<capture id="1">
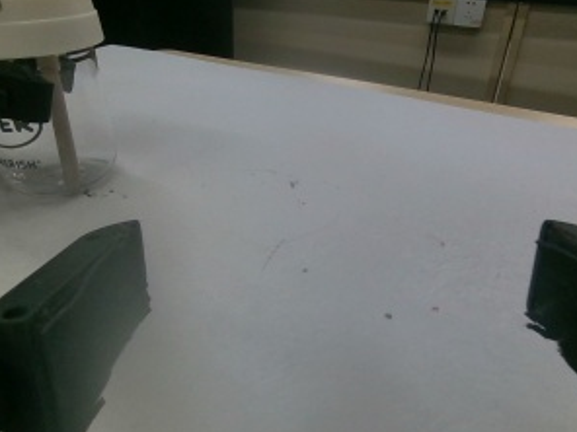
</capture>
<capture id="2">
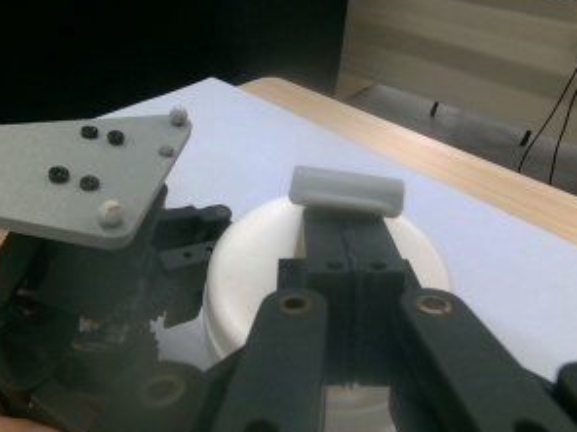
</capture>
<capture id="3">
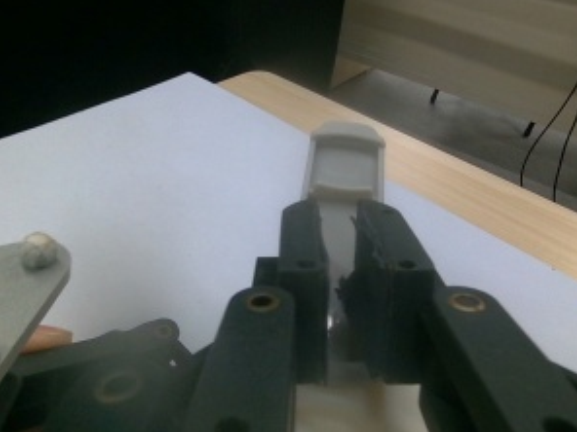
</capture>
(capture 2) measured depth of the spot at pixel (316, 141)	42.6 cm.
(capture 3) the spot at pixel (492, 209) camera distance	34.6 cm.
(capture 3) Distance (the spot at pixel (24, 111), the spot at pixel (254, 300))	76.7 cm.
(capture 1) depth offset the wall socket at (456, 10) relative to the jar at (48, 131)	106.5 cm.
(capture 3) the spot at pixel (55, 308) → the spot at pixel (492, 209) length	32.2 cm.
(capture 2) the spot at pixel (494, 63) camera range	127.8 cm.
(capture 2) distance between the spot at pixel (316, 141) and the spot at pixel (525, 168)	141.4 cm.
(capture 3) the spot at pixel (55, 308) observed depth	24.1 cm.
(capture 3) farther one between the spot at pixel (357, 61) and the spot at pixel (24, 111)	The spot at pixel (357, 61).
